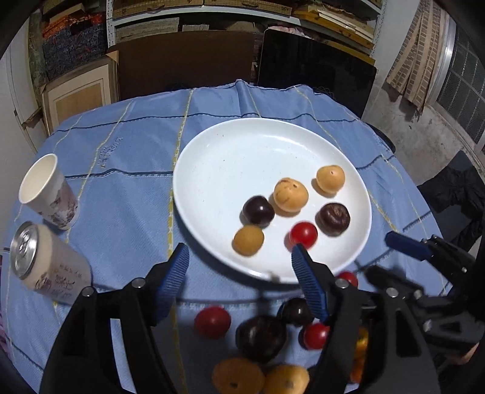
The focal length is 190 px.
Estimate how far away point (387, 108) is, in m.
1.03
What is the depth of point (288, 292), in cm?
16.8
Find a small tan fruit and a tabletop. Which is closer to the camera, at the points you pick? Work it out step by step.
Small tan fruit: pixel (248, 239), depth ≈ 16.7 cm
Tabletop: pixel (127, 188), depth ≈ 21.9 cm
Depths: 16.7 < 21.9
Closer: small tan fruit
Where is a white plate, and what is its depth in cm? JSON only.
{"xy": [218, 170], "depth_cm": 24.8}
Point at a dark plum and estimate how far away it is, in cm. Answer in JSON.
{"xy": [258, 211], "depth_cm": 18.6}
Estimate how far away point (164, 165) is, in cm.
25.2
